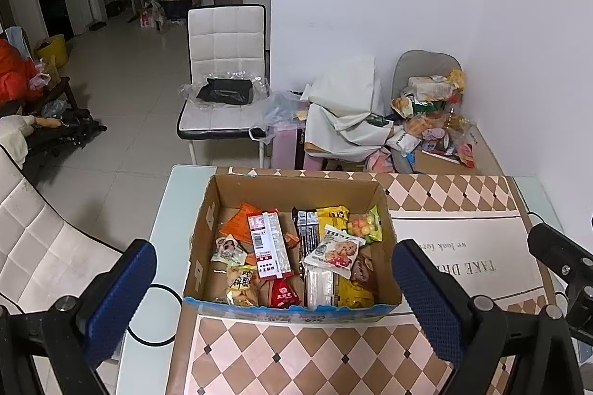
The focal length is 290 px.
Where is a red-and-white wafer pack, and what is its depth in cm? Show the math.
Pixel: (268, 250)
Opposite edges: (254, 249), (284, 242)
Span in the image = sqrt((284 - 254)^2 + (249 - 242)^2) = 31 px
Real span ≈ 5.5 cm
Depth = focal length * real span / span in the image = 290 * 5.5 / 31 = 51.5 cm
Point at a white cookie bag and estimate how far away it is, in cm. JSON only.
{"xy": [335, 252], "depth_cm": 45.7}
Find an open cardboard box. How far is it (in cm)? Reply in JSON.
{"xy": [202, 228], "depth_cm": 48.5}
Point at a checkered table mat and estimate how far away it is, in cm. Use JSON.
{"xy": [294, 371], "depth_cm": 38.3}
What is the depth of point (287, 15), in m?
1.121
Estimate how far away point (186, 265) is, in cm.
52.5
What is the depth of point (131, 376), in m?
0.353
